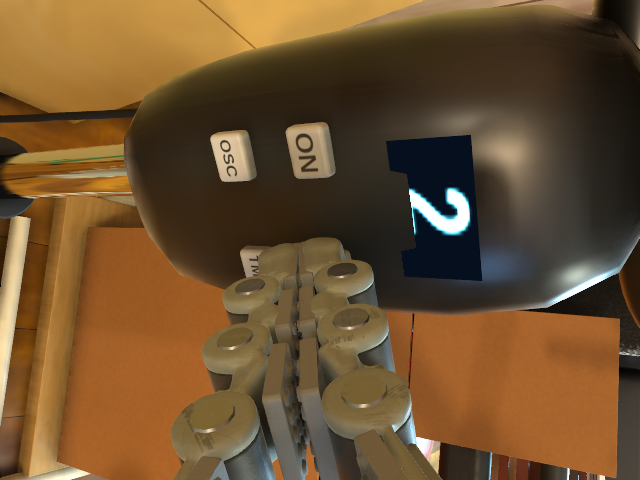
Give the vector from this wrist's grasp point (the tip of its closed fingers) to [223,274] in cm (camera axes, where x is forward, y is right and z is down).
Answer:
(4.3, -3.1, -0.4)

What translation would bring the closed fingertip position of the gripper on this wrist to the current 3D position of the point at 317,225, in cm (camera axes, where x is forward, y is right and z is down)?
(1.1, 0.3, -2.1)

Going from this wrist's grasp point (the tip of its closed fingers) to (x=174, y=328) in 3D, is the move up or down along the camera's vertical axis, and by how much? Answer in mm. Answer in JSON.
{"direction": "down", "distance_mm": 98}

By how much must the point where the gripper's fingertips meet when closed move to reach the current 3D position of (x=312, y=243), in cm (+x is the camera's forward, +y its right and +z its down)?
(0.4, 0.2, -1.6)

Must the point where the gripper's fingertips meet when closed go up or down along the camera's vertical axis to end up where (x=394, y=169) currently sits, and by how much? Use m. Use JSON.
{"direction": "up", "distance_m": 0.036}

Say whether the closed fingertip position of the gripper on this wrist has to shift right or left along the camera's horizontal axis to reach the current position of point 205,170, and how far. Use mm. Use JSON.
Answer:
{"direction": "left", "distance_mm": 33}

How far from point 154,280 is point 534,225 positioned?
0.649 metres

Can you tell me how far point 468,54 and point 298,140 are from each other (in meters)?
0.049

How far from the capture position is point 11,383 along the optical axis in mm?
732

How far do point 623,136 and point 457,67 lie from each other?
44mm

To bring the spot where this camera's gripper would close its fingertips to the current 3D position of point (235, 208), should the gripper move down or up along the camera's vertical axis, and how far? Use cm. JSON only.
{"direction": "up", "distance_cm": 2.7}

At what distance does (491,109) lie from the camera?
0.426ft

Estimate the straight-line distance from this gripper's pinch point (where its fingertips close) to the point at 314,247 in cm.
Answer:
1.5

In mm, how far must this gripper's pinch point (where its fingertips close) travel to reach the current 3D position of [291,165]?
39

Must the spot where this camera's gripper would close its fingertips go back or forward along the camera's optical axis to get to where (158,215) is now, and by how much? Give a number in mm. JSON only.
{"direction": "forward", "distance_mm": 47}

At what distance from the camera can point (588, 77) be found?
12.8cm

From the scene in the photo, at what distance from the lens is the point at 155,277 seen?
0.720 m

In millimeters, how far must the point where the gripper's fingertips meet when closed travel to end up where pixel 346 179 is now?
36

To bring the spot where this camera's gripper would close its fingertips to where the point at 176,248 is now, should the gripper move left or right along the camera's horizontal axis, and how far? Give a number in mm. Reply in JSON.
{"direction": "left", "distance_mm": 49}

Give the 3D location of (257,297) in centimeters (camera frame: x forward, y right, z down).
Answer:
(12.9, -1.5, 1.4)
